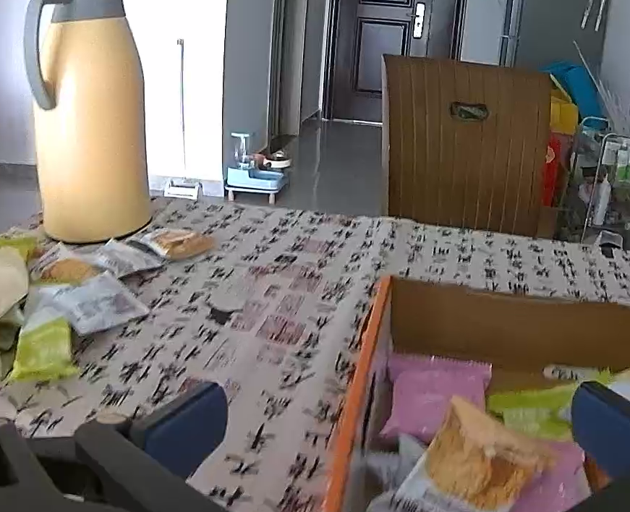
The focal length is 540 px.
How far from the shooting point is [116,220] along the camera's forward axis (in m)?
0.587

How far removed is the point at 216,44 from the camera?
257.2 cm

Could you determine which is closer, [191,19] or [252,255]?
[252,255]

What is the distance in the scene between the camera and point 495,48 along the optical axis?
417.9 cm

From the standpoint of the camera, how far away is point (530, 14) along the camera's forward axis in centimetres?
257.7

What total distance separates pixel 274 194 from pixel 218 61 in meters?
0.759

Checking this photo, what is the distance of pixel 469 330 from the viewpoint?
39.1 cm

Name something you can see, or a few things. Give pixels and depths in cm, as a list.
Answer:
- orange-edged cardboard box (571, 327): 37.0 cm
- cake packet (477, 468): 23.1 cm
- yellow thermos jug (86, 111): 52.9 cm

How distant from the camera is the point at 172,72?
2674mm

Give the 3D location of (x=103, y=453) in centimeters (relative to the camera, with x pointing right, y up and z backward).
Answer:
(-3.7, -3.3, -8.3)

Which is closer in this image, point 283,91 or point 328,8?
point 283,91

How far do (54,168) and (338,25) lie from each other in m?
4.344

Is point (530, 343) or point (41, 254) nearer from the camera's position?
point (530, 343)

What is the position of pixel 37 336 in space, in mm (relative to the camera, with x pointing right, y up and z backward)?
(-218, -61, -380)

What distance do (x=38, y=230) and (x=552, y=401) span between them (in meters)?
0.599

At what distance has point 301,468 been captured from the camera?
0.308 meters

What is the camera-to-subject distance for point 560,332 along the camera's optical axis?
0.373 meters

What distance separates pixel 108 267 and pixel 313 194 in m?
2.492
